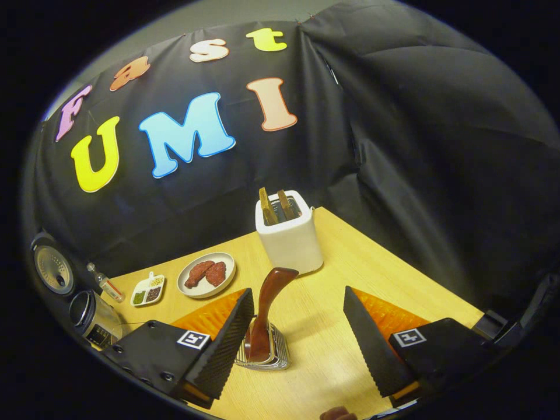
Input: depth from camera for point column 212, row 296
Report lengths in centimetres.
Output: That's 40.4 centimetres.
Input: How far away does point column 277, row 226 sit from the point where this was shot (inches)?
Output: Roughly 13.9 inches from the viewpoint.
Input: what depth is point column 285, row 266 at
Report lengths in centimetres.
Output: Close to 38.6 centimetres.
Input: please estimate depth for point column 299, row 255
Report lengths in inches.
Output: Roughly 14.7 inches from the viewpoint.
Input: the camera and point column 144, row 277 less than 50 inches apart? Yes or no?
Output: Yes
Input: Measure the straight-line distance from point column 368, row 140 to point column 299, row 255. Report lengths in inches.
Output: My estimate is 26.3 inches.
